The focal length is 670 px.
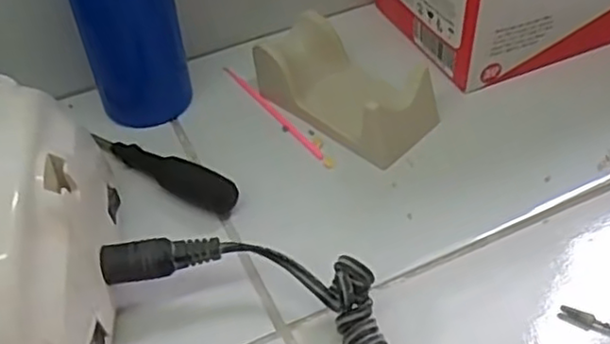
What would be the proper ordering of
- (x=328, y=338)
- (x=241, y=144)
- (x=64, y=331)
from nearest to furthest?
(x=64, y=331)
(x=328, y=338)
(x=241, y=144)

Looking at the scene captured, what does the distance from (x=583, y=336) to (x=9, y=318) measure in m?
0.209

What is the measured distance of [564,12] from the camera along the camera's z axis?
1.151ft

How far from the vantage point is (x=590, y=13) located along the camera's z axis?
0.358 m

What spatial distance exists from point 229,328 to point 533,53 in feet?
0.714

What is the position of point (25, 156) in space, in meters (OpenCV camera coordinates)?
(-0.101, -0.006, 0.241)

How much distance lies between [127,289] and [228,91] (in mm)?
139

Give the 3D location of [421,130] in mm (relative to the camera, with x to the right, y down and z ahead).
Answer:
(59, -21, 340)

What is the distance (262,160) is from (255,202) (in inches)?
1.07

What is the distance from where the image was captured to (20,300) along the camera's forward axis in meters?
0.214

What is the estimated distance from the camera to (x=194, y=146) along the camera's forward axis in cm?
34.9

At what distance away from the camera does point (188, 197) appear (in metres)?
0.318

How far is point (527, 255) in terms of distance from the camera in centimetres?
29.4

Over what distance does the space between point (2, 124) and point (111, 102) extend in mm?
108

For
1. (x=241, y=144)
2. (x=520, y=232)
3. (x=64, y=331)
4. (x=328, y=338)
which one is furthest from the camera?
(x=241, y=144)

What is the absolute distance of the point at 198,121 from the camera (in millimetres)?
363

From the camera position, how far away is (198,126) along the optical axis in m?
0.361

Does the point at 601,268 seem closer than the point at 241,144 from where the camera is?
Yes

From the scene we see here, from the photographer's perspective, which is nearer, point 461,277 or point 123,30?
point 461,277

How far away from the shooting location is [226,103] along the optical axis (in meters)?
0.373

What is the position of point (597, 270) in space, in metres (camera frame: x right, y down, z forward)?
(0.123, 0.041, 0.282)

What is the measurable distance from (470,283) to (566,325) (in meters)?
0.040

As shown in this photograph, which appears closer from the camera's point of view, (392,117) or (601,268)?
(601,268)
